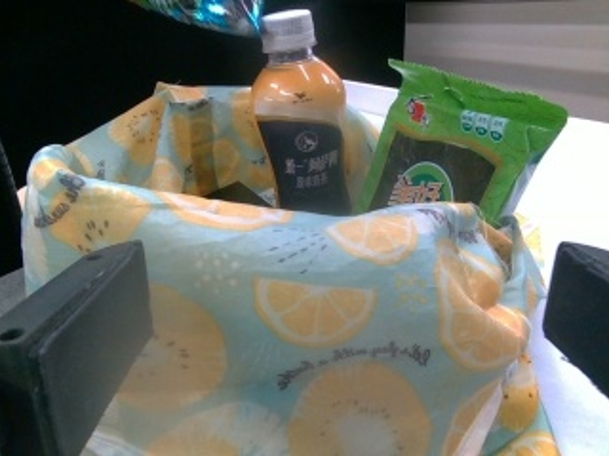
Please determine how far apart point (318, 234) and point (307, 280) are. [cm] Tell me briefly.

The vector from point (318, 234) to point (307, 280) has a length of 1.1 centimeters.

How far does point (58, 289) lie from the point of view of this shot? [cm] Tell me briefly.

The estimated depth of point (58, 289) from the camera is 6.7 centimeters.

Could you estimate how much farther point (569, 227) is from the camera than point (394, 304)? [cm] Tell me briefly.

Depth-wise, point (569, 227) exceeds point (394, 304) by 20.4 centimeters.

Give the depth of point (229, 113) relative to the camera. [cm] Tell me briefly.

The depth of point (229, 113) is 27.0 centimeters.

